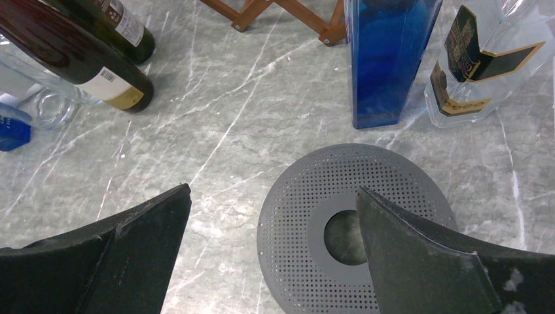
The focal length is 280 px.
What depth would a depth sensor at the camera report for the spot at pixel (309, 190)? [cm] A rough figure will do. 31 centimeters
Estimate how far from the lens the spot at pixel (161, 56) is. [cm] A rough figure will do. 51 centimeters
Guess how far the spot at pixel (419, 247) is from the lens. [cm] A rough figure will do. 8 centimeters
